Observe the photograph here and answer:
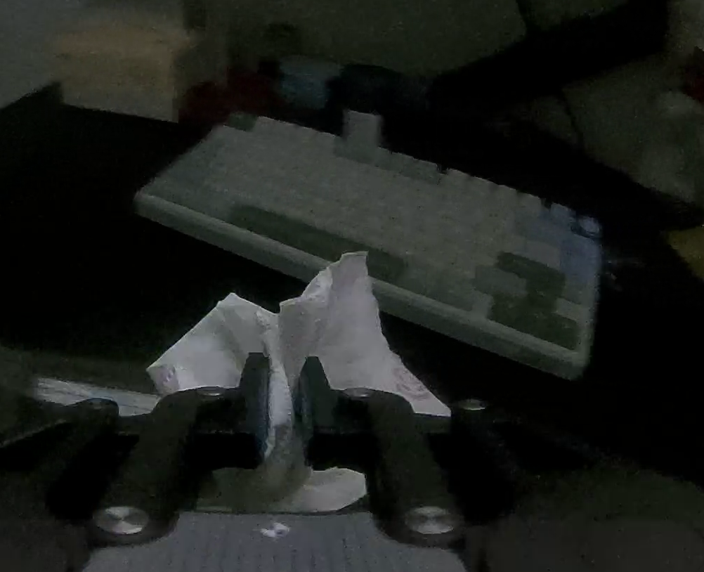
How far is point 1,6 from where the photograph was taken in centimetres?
60.7

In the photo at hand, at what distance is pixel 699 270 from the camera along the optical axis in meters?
0.344

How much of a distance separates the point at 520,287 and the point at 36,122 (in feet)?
1.498

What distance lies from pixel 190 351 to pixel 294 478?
0.043 meters

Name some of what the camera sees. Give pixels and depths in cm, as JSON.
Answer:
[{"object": "keyboard", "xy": [393, 237], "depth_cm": 31.7}, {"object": "crumpled white tissue", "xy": [329, 328], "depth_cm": 13.8}]

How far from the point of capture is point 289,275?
0.313 metres

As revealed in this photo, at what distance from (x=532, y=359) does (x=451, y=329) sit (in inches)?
1.93

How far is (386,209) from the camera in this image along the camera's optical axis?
333 mm

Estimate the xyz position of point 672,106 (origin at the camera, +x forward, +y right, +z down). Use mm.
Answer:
(414, 312, -161)

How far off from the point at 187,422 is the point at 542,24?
474 mm

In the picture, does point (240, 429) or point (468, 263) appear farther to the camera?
point (468, 263)

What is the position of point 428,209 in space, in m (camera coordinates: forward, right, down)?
(0.335, 0.050, -0.049)

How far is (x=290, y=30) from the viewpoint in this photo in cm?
51.7

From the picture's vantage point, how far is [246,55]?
1.814ft

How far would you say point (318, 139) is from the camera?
1.249ft

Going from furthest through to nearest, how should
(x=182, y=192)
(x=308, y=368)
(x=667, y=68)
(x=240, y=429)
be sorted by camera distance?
(x=667, y=68) → (x=182, y=192) → (x=308, y=368) → (x=240, y=429)

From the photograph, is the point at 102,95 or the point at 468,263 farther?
the point at 102,95

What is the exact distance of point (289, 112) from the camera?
1.455 ft
